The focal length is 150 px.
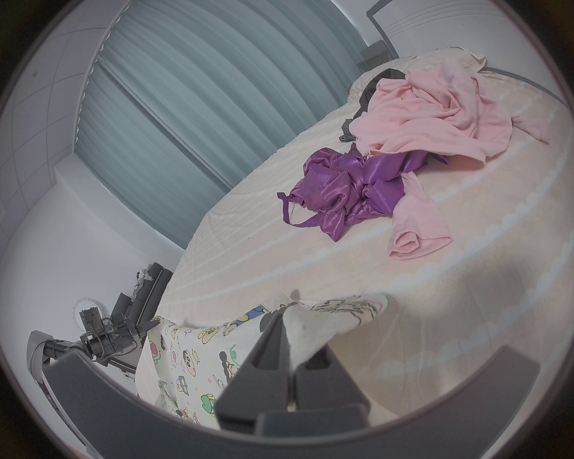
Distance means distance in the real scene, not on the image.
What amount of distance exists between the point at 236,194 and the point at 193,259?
1.501ft

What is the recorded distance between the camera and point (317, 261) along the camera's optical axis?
22.2 cm

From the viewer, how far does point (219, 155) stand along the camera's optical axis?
50.05 inches

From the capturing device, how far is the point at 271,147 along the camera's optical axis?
48.33 inches

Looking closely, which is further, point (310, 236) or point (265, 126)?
point (265, 126)

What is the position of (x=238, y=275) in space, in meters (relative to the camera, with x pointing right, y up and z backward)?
(-0.112, -0.105, -0.340)

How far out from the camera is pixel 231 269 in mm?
376

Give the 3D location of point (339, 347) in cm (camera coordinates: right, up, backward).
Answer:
(5.3, -11.9, -12.9)

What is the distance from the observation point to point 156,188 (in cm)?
145.3

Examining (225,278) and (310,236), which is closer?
(310,236)

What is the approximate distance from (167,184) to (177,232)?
776 mm

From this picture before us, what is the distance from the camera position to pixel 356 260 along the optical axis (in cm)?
18.1

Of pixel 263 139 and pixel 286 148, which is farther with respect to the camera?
pixel 263 139

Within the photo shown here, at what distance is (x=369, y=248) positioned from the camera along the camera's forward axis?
0.179 meters

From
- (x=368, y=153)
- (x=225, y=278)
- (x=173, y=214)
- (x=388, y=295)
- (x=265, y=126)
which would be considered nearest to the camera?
(x=388, y=295)

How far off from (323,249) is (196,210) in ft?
6.176

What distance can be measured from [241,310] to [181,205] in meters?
1.869

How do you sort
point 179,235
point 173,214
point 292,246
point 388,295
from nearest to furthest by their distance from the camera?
point 388,295, point 292,246, point 173,214, point 179,235

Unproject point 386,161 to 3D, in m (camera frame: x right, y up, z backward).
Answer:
(0.132, 0.090, -0.173)

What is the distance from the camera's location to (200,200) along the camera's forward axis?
1.603 meters

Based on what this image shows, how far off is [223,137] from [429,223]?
1479 mm

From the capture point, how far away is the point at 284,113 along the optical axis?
1.038m

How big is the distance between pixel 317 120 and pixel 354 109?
631mm
